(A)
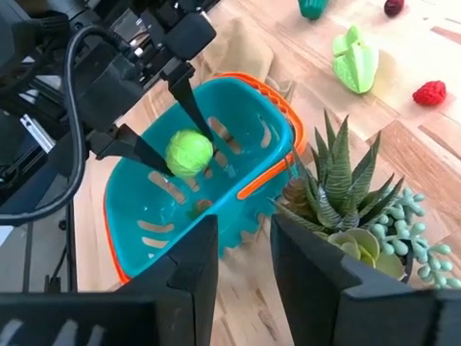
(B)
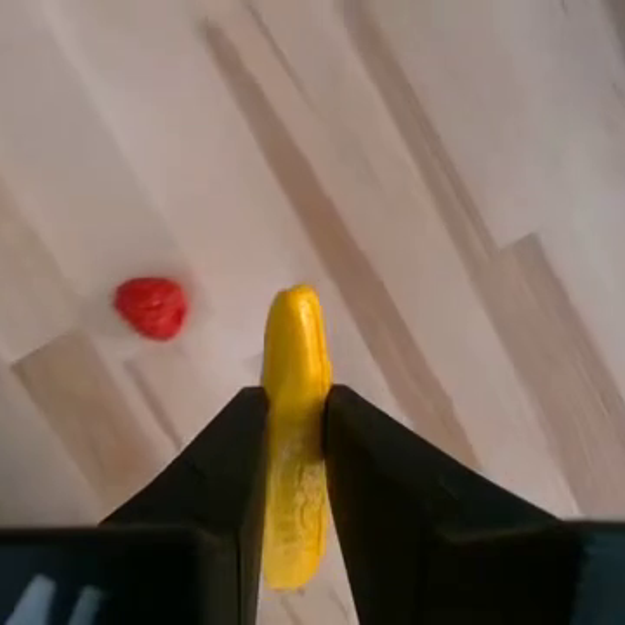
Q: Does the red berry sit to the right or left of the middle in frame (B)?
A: Left
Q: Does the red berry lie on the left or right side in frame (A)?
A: Right
